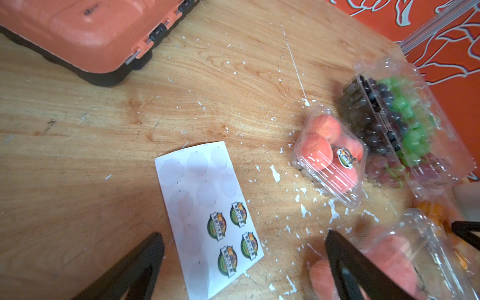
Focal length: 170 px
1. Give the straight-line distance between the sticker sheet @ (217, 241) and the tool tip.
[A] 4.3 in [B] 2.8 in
B
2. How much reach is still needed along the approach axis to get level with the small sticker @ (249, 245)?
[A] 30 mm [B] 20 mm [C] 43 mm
C
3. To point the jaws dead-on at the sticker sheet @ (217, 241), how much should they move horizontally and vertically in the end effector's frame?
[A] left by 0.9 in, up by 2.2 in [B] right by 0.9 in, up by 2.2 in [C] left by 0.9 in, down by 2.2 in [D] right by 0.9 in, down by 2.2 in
C
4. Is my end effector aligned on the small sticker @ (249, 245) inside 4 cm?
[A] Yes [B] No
B
